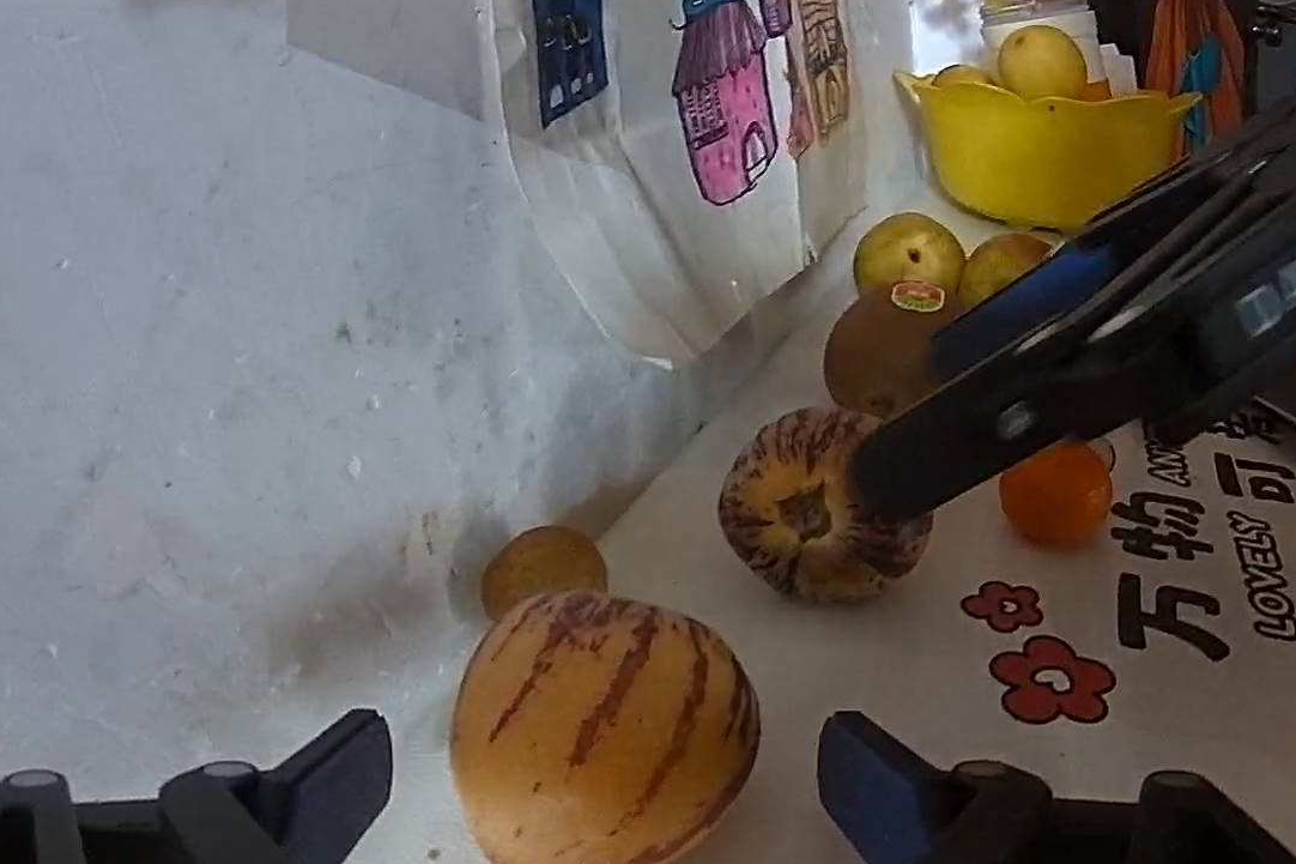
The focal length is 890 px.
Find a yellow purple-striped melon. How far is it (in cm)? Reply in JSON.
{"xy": [601, 735], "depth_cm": 13.2}
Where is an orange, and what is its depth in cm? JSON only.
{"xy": [1055, 495], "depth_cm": 22.2}
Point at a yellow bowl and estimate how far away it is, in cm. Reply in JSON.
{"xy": [1039, 153], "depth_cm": 47.3}
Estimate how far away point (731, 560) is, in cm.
24.1
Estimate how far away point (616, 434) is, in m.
0.27
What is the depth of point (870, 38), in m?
0.50
